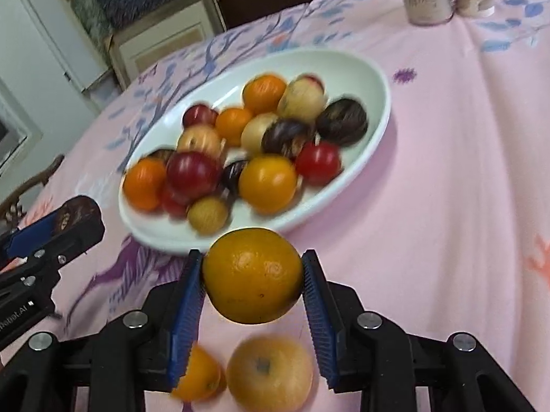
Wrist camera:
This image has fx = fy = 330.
**If a horizontal line swept down the image from its top edge, which would it touch first, the red fruit @ <194, 172> or the orange @ <253, 277>? Format: JSON**
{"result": "the red fruit"}

**If a grayscale depth render shows close things white and distant things black, which would be whiter, the orange @ <253, 277> or the red fruit @ <194, 172>? Format: JSON**
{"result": "the orange"}

**Flicking between left and right images of a stereo camera here, which would appear to jump less: the red cherry tomato @ <318, 163> or the orange @ <253, 277>? Format: JSON**
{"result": "the red cherry tomato"}

**Would moving the red fruit @ <194, 172> leftward in the camera view bring it horizontally closer to the red cherry tomato @ <318, 163>? Format: JSON**
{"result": "no"}

